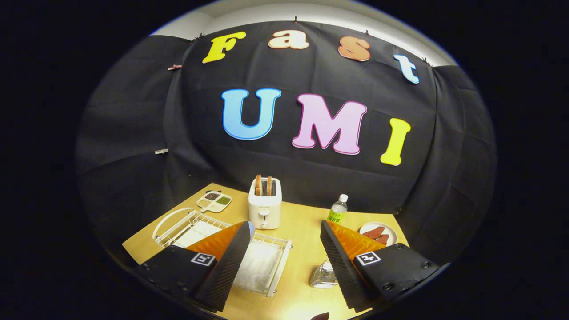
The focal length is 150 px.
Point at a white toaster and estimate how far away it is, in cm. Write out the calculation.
Position in the image: (265, 206)
Edge pixels: (248, 202), (281, 202)
Span in the image = 281 - 248 = 33 px
Actual span ≈ 11.2 cm
Depth = focal length · actual span / span in the image = 150 · 11.2 / 33 = 50.9 cm
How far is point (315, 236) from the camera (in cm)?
50.2
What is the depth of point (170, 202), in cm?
74.0
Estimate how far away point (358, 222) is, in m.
0.59
